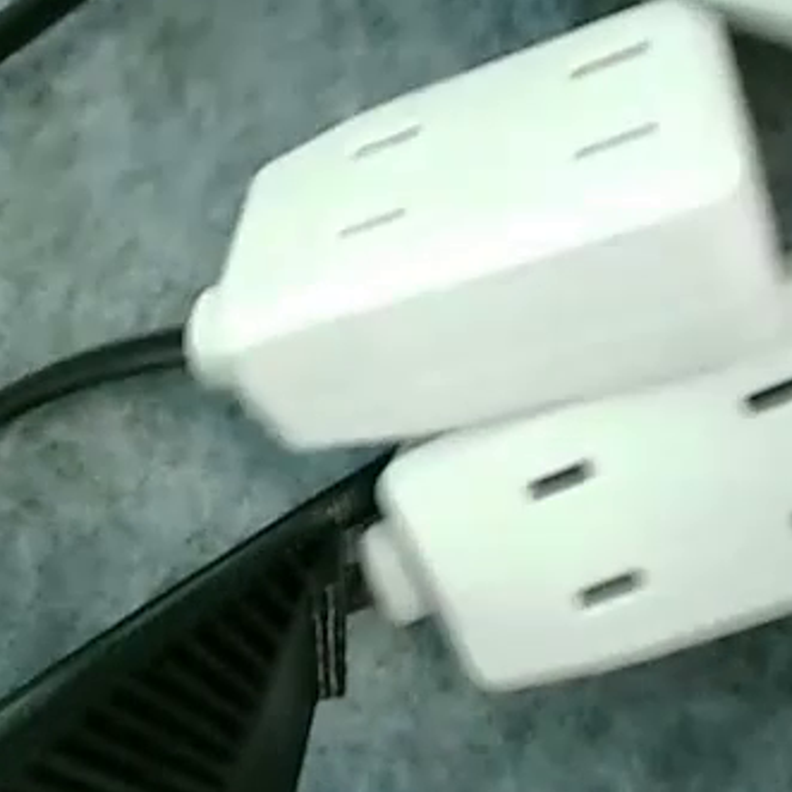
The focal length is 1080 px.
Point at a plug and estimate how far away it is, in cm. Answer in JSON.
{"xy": [532, 233], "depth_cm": 8.7}
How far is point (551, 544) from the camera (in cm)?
10.0
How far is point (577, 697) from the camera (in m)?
0.130
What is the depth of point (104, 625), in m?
0.141
